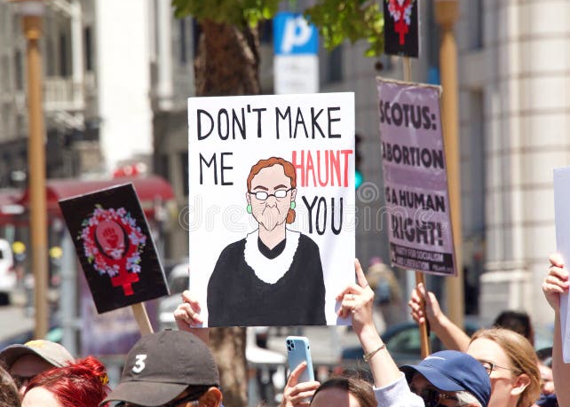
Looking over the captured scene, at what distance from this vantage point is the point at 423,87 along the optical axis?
1269 cm

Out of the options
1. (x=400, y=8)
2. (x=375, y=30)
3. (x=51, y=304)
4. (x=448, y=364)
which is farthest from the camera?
(x=51, y=304)

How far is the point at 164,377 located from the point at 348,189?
2658 mm

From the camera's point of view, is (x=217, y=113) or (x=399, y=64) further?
(x=399, y=64)

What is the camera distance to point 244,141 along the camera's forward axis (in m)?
10.9

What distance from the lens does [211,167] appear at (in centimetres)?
1090

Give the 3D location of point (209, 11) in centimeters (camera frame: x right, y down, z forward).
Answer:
(-45, -113, 1728)

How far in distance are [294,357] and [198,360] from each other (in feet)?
6.24

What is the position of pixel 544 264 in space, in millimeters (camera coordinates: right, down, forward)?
(3780, 892, 42587)

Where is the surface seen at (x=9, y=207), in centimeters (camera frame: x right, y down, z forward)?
(-409, 7, 4345)

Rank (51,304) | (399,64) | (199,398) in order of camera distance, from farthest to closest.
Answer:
1. (51,304)
2. (399,64)
3. (199,398)

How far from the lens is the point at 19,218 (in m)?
39.9

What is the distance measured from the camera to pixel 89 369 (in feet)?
31.0

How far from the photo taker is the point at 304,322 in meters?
10.2

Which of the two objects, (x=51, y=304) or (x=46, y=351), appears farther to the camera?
(x=51, y=304)

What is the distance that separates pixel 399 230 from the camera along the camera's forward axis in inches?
503

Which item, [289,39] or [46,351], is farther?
[289,39]

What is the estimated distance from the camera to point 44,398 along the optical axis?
30.0 ft

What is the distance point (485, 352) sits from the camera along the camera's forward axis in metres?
11.1

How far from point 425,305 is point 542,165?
29856mm

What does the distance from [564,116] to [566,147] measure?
0.45m

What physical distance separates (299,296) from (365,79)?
44.2 meters

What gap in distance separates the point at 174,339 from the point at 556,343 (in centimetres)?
134
